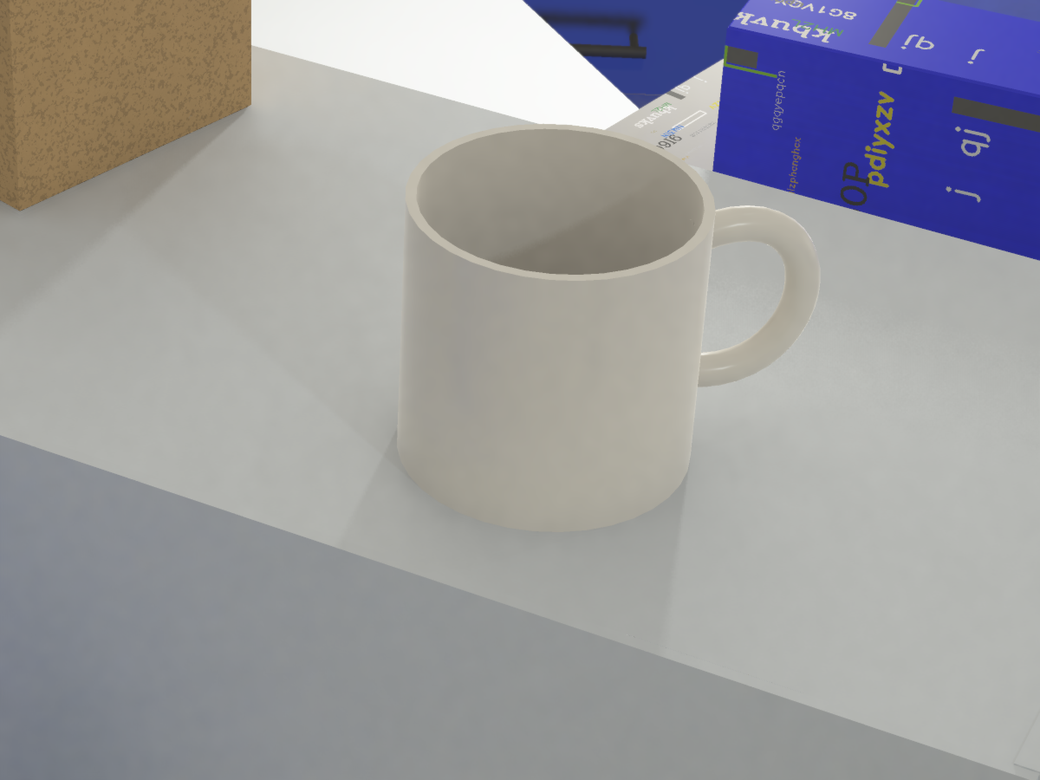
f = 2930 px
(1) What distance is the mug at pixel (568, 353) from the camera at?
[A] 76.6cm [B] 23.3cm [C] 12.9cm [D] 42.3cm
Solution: A
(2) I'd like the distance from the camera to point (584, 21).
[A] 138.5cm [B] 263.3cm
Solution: B
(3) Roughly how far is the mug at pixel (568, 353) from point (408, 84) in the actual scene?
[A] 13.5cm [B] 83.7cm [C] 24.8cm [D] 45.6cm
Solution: B
